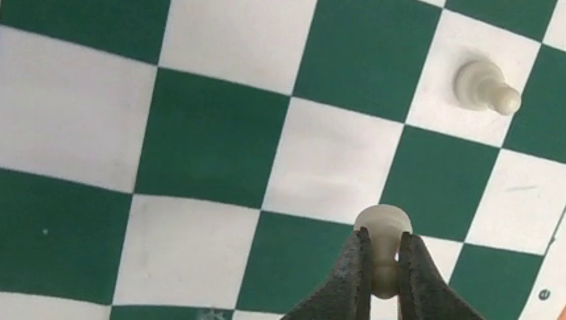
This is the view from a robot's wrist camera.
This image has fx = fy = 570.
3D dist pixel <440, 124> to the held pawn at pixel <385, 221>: 5.0 centimetres
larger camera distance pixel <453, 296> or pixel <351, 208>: Pixel <351, 208>
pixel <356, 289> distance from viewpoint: 10.2 centimetres
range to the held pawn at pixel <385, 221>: 14.5 centimetres
